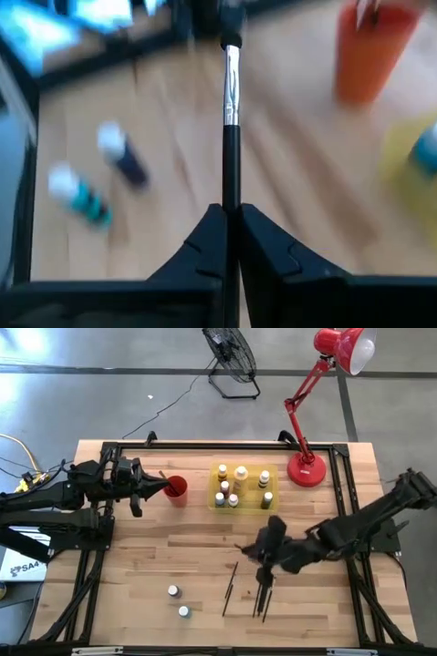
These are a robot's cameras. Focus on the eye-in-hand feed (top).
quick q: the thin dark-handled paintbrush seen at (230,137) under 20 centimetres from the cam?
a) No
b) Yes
b
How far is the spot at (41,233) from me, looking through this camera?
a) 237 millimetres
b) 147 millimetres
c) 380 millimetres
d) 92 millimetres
c
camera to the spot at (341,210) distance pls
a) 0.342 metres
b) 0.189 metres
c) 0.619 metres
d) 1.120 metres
a
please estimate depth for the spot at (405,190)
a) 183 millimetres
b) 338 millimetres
b
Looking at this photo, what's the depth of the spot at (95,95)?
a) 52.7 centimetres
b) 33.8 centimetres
a
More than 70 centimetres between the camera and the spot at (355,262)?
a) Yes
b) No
b
